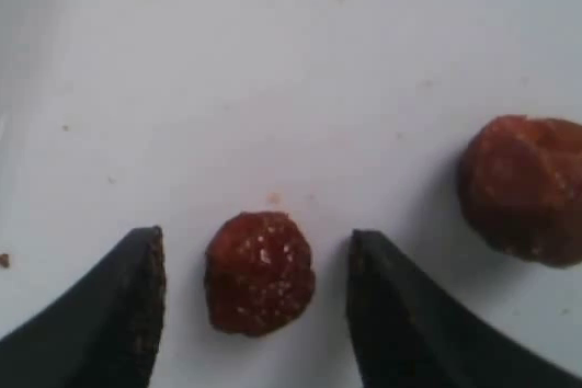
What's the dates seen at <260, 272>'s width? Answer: Best guess: 2.4 cm.
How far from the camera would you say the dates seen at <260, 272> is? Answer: Depth: 11.1 cm.
